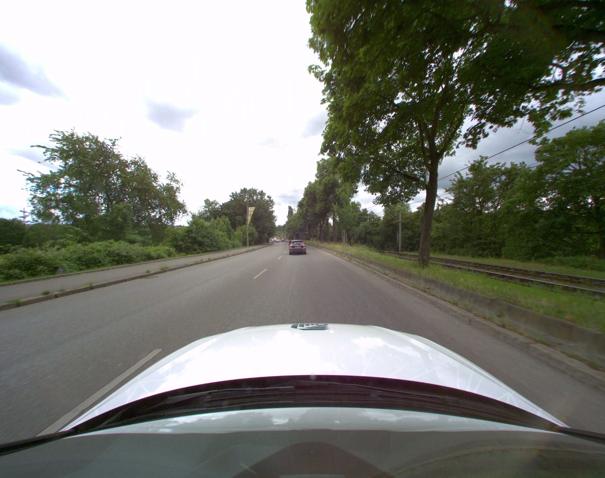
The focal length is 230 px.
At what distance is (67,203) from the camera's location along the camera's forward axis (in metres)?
22.6

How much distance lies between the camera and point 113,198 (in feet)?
100

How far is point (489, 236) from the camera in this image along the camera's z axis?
23.7 metres

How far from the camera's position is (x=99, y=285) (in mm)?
7761

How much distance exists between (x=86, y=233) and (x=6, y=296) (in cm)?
2524

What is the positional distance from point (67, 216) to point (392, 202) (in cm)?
3054

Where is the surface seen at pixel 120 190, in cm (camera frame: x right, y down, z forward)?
(-2563, -644, 3108)

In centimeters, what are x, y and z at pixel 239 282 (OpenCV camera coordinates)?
(-248, 161, 832)

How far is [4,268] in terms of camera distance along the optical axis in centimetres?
856

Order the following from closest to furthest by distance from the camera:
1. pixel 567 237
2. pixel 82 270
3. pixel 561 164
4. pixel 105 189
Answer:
pixel 82 270
pixel 561 164
pixel 567 237
pixel 105 189

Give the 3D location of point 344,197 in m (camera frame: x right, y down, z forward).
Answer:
(4.98, -5.29, 30.03)

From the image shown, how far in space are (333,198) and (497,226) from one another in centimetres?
1919

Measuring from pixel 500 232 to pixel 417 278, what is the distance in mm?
23908

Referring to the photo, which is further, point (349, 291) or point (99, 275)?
point (99, 275)

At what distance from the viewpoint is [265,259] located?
17446 millimetres

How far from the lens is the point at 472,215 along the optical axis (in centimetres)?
2493

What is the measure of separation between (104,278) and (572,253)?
1188 inches

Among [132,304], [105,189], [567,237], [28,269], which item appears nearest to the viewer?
[132,304]

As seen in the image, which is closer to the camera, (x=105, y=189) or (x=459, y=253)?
(x=459, y=253)

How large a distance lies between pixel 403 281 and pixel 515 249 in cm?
2094

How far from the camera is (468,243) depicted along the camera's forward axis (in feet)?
83.7

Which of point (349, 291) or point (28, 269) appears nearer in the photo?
point (349, 291)

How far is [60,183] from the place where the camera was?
23138 millimetres
